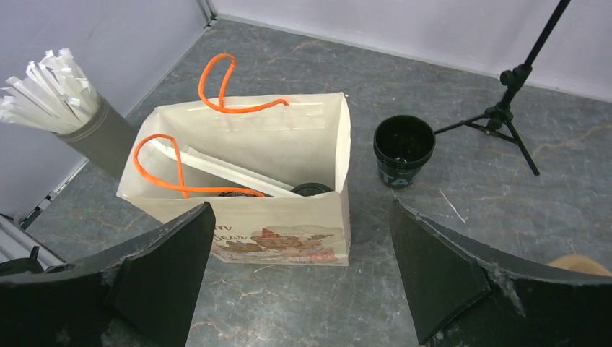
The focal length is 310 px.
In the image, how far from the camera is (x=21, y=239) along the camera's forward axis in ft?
2.024

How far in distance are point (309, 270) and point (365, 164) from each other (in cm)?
21.7

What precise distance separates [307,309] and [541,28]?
0.627 m

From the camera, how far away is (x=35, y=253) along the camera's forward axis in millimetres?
579

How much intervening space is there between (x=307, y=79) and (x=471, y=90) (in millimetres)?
345

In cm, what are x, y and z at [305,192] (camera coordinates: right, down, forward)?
(0.2, 2.5, 42.9)

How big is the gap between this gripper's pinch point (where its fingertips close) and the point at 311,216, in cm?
15.7

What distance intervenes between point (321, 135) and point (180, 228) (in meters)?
0.280

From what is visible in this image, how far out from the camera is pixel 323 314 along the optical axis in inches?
18.34

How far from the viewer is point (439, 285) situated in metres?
0.095

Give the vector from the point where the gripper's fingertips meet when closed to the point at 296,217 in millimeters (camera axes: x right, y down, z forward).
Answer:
(-6, 26, 160)

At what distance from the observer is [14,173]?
0.653m

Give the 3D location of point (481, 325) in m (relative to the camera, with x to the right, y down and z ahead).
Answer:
(0.042, 0.036, 0.073)

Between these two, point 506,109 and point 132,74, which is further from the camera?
point 132,74

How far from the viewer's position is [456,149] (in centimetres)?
56.6

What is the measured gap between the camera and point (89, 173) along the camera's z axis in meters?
0.675

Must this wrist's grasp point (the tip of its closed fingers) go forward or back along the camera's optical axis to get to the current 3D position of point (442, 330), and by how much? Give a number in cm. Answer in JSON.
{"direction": "back", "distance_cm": 5.7}

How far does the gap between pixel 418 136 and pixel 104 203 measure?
0.614 m

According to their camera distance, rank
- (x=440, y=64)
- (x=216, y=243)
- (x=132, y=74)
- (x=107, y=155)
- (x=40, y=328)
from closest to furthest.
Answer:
(x=40, y=328) < (x=216, y=243) < (x=107, y=155) < (x=440, y=64) < (x=132, y=74)

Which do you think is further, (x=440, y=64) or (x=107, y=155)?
(x=440, y=64)

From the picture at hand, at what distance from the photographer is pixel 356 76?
2.275 feet

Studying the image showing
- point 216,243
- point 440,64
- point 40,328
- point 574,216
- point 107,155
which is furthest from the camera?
point 440,64

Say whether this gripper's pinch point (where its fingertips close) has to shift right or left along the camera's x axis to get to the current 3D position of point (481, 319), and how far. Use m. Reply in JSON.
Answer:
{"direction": "right", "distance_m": 0.043}

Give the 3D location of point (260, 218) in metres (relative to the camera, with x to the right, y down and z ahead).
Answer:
(-0.044, 0.044, 0.313)

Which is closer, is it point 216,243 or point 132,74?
point 216,243

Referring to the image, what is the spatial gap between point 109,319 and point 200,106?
30.8 centimetres

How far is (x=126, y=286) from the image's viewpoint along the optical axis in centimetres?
7.6
